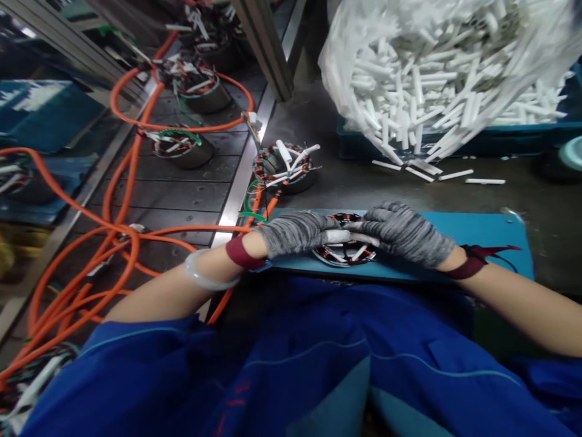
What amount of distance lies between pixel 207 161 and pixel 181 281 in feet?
1.408

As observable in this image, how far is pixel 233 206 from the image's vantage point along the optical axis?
1.488 feet

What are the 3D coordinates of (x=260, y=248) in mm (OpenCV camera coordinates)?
(-32, 42, 210)

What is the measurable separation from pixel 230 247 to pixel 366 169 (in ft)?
1.114

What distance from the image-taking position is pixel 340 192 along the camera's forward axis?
38.9 cm

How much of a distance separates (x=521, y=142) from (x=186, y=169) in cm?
73.8

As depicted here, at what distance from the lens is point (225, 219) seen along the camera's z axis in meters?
0.445

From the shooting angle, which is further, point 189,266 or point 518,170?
point 518,170

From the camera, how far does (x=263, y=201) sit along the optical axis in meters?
0.427

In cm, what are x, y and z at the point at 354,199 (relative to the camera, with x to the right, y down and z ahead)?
(12.9, -5.0, 37.3)

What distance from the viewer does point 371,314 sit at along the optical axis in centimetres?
28.4

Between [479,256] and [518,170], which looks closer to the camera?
[479,256]

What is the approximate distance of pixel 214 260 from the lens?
0.238 meters

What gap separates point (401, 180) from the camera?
1.186ft

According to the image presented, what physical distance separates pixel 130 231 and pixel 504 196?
776 mm

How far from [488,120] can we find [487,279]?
0.286 meters

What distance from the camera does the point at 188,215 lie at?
49.6cm

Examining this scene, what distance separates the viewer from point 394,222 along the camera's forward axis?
0.710ft

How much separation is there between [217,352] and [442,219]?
0.454 metres

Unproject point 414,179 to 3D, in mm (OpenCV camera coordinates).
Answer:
(249, -106, 355)
